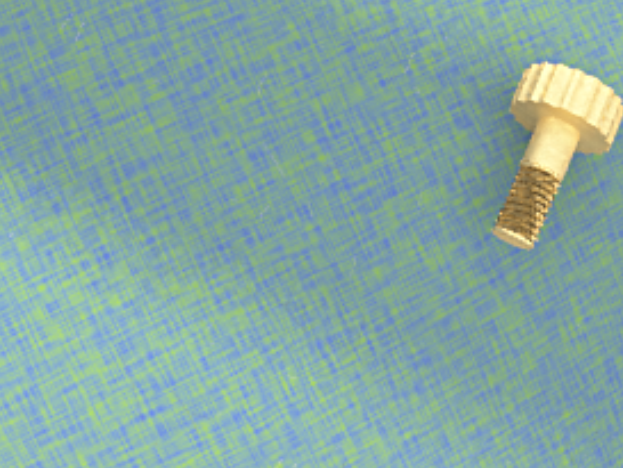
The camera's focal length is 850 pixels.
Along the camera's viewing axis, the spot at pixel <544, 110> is 27.9 centimeters out.
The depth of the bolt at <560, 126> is 27.9 centimeters.
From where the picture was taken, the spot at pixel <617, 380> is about 31.2 centimeters away.
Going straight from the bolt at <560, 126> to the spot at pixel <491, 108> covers 3.1 centimeters.
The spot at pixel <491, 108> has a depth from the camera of 30.2 centimeters.
